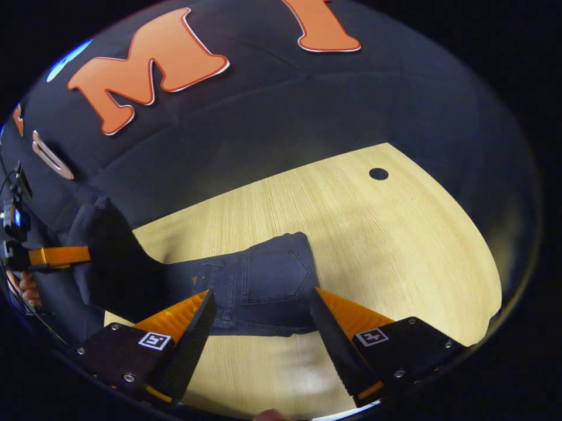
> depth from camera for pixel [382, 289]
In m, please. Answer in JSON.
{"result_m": 0.234}
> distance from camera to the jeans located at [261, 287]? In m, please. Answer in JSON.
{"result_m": 0.278}
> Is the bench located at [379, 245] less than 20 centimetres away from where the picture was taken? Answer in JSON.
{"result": false}
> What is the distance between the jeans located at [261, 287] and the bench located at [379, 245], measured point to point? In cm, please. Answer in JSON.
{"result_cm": 21.3}
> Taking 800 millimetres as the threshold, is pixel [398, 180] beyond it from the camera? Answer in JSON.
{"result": false}
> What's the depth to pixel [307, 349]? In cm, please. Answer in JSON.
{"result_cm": 20.1}
